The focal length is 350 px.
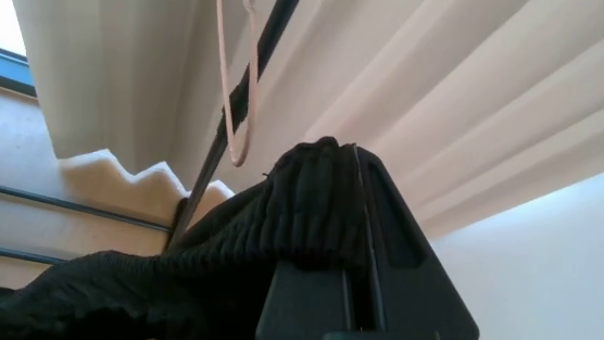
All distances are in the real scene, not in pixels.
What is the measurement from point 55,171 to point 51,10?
0.574m

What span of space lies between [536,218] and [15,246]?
1.480 meters

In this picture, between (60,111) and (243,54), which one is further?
(60,111)

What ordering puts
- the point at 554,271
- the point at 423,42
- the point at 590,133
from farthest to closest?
the point at 554,271, the point at 590,133, the point at 423,42

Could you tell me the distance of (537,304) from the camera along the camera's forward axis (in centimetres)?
98.2

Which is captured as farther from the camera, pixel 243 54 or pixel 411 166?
pixel 411 166

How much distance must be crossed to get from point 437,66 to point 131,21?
1.879 feet

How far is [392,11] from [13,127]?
1.103 metres

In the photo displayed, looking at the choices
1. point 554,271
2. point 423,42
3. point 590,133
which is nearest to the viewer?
point 423,42

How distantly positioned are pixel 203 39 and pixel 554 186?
3.325 feet

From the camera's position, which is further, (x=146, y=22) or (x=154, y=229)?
(x=154, y=229)

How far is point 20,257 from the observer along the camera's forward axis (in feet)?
3.013

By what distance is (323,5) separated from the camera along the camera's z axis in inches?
23.41

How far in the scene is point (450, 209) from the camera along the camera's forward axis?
3.894 ft

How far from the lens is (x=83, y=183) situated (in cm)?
106.3

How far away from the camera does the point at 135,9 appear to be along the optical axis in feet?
2.022

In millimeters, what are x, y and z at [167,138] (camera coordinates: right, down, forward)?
(-380, -89, 1008)

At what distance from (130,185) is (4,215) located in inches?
12.31

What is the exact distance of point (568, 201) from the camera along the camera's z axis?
98.2 centimetres

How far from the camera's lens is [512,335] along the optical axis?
1023 mm

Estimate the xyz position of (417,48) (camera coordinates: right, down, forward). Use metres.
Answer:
(0.213, -0.223, 0.633)

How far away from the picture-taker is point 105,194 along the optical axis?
3.536 feet

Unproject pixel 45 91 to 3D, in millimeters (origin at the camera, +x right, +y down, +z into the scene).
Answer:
(-574, -175, 798)
